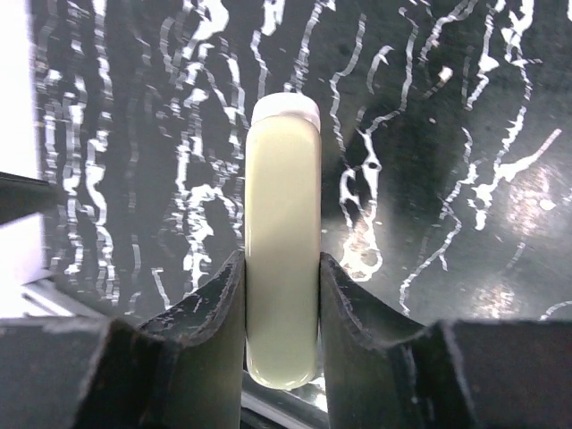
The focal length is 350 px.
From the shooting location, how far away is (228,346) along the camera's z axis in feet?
0.312

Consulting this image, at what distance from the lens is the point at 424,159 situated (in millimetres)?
211

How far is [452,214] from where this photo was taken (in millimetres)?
209

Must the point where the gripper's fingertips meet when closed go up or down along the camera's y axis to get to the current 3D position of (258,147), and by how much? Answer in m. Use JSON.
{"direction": "up", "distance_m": 0.044}

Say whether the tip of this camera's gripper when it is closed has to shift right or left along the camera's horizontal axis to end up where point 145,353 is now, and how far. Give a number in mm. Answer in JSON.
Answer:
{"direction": "left", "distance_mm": 16}

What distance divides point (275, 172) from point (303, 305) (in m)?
0.050

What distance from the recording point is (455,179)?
8.07 inches

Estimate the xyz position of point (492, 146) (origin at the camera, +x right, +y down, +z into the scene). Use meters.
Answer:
(0.113, -0.040, 0.193)

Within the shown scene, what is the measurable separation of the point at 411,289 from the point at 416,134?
0.324 ft

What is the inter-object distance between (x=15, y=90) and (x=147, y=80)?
204 millimetres

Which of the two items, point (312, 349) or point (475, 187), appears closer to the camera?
point (312, 349)

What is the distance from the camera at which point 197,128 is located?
0.283 m

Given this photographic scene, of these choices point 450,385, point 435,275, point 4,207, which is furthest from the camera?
point 435,275

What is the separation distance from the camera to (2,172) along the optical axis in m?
0.176

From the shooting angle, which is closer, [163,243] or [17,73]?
[163,243]

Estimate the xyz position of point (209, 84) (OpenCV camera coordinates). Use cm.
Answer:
(-6.2, -10.4, 27.0)

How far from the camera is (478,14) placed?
0.606 ft

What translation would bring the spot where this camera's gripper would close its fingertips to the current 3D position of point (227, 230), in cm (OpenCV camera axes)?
(-4.9, -1.0, 14.0)

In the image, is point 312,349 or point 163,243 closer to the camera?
point 312,349

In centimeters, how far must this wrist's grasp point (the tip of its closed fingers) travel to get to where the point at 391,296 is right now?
11.7

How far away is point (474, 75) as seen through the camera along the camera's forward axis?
0.191 metres

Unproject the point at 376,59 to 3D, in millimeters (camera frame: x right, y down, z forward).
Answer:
(53, -97, 212)

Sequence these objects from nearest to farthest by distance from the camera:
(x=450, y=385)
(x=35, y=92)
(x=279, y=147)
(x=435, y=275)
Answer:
(x=450, y=385), (x=279, y=147), (x=435, y=275), (x=35, y=92)

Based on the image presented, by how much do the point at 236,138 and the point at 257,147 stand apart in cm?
15.1

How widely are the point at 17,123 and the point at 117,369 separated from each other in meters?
0.476

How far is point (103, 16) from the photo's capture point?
30.8 cm

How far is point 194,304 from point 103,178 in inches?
12.27
